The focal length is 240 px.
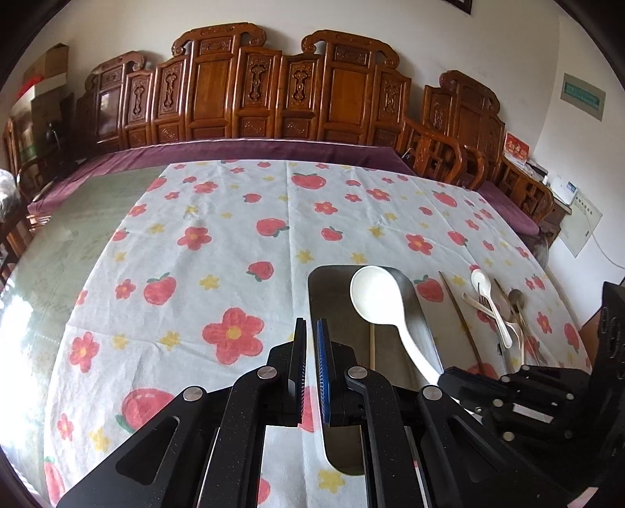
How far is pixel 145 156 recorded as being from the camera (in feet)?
2.819

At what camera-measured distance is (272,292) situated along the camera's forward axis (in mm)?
298

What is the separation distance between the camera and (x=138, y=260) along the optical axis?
30.0 cm

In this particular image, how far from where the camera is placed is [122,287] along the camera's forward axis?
0.860 feet

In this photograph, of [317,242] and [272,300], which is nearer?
[272,300]

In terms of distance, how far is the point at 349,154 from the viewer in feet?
3.236

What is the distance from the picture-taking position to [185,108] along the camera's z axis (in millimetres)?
935

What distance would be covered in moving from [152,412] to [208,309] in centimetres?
14.2

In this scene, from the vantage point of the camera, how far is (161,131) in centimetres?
97.5

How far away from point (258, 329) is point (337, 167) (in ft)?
1.623

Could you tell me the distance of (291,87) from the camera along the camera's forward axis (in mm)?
960

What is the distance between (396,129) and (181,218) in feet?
3.946

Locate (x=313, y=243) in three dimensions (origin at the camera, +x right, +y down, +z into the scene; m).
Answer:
(0.001, -0.035, 0.370)

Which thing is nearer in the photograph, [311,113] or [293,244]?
[293,244]

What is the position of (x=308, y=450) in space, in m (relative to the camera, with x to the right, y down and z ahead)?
(-0.003, 0.169, 0.173)

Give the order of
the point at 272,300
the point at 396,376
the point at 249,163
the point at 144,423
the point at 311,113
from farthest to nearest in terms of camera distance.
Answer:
1. the point at 311,113
2. the point at 249,163
3. the point at 272,300
4. the point at 396,376
5. the point at 144,423

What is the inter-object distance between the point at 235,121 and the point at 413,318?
1.222 meters

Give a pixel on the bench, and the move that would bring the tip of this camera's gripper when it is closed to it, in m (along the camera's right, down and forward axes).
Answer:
[260, 149], offset (-0.222, -0.539, 0.807)
